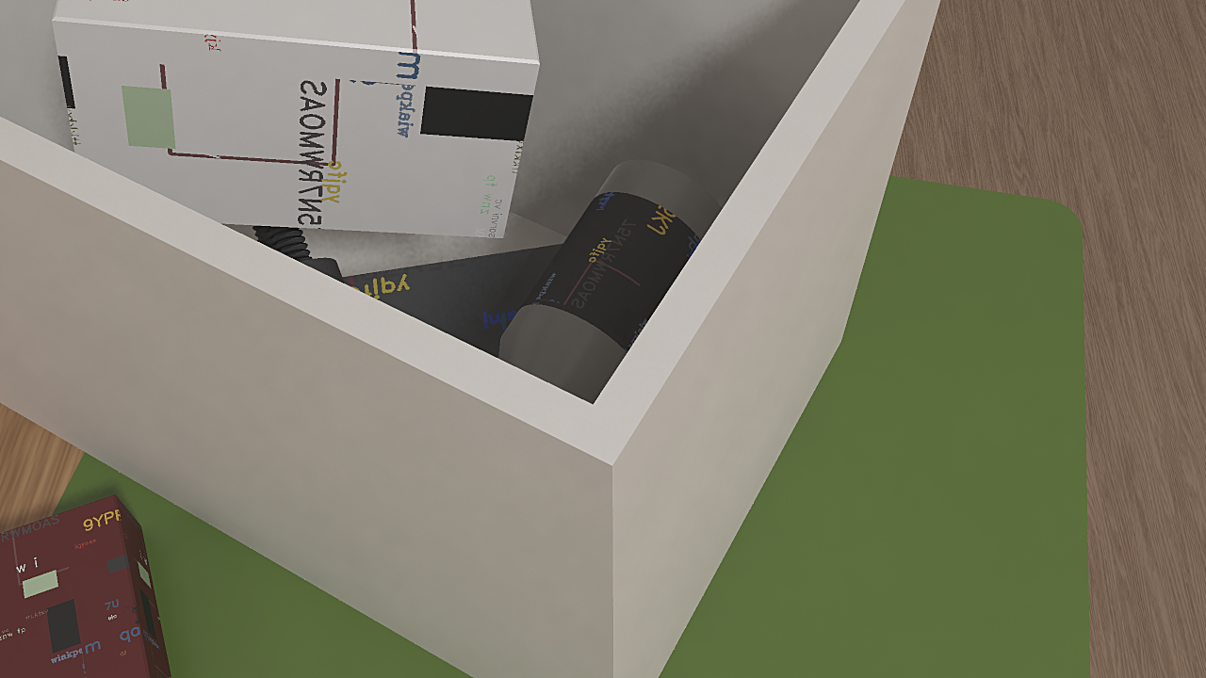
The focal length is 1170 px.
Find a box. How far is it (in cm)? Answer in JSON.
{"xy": [307, 106], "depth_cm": 33.9}
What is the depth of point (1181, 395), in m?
1.54
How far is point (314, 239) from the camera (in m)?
0.53
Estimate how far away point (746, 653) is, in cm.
42.6
